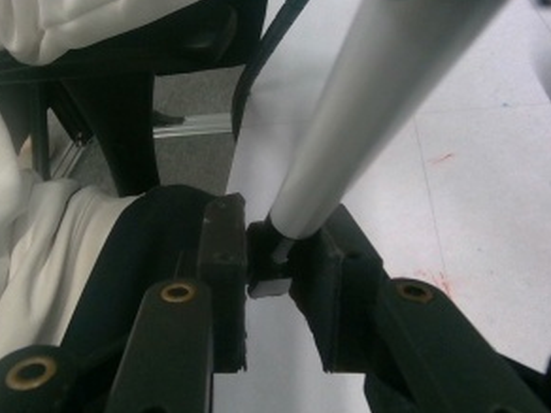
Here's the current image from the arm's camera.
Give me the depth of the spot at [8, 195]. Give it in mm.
260

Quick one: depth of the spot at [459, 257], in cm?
19.2

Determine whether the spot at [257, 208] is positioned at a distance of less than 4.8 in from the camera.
no

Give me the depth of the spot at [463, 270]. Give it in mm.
187

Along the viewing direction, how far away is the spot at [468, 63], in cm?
28.1

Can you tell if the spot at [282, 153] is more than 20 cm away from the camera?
yes

